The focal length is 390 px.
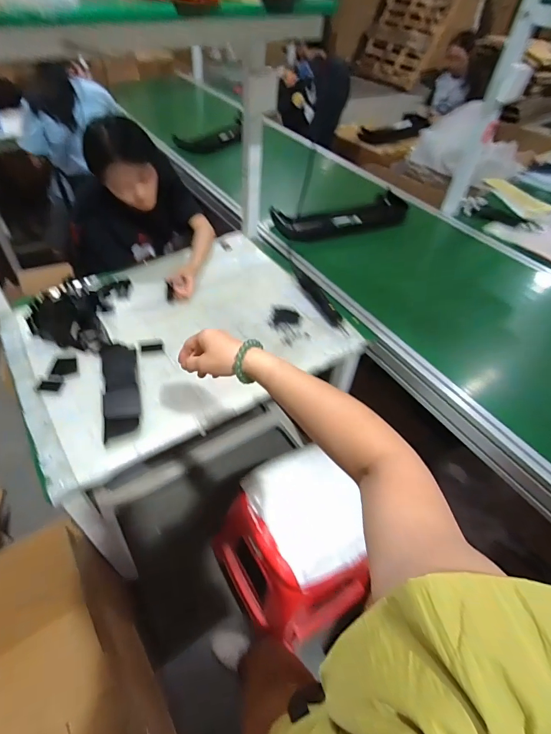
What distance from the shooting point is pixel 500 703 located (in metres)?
0.157

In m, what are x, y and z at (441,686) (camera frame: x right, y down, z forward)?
(0.070, 0.136, 0.170)

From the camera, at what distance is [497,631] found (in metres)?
0.176

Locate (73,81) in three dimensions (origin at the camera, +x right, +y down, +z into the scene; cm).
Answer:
(-84.3, -118.5, 153.3)

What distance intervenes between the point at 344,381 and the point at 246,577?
2.085 feet

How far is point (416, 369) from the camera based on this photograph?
932 mm

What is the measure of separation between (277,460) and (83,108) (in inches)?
65.57

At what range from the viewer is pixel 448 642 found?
0.564ft

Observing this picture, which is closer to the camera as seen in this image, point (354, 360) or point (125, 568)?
point (354, 360)

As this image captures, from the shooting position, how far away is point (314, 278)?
1105 mm

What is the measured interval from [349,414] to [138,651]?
846mm

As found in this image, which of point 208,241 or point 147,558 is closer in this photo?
point 208,241

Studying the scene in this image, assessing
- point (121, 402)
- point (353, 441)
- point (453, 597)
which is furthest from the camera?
point (121, 402)

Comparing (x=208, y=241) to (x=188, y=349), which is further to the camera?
(x=208, y=241)

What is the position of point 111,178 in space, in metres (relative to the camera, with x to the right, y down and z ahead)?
(-0.407, -0.465, 0.920)

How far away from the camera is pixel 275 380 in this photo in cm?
45.3

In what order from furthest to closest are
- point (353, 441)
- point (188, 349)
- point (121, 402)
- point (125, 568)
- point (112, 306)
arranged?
point (125, 568)
point (112, 306)
point (121, 402)
point (188, 349)
point (353, 441)

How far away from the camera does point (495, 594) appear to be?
19.0 centimetres

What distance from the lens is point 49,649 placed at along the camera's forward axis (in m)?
1.059

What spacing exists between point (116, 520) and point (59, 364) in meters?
0.738

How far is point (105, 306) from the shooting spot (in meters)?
0.984

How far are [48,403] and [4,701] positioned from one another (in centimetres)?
88.4

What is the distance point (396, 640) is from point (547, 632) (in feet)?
0.217
